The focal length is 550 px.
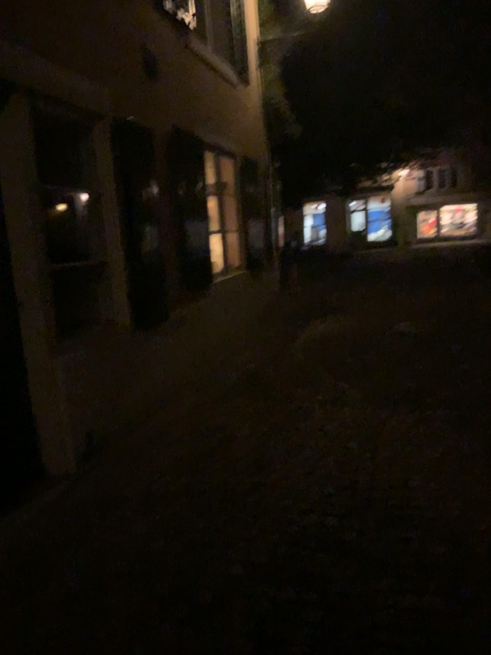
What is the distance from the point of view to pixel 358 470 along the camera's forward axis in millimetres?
3285

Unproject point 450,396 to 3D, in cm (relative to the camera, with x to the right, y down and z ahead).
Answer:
(156, 58, 416)

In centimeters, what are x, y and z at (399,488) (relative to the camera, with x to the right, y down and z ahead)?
(85, 93, 303)

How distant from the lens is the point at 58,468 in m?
3.28

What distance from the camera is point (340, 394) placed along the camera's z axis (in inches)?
175

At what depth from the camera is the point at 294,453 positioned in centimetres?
358

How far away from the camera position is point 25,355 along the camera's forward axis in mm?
3205

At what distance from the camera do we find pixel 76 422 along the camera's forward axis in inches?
134

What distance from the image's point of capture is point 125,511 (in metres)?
2.95

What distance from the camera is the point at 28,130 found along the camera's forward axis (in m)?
3.04

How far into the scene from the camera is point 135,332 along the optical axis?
4.11 meters

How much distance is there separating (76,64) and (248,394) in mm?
2717

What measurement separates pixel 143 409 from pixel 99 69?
243cm

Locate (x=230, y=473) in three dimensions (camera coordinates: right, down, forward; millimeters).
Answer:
(-87, 931, 3342)

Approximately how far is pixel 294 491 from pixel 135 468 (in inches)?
40.1
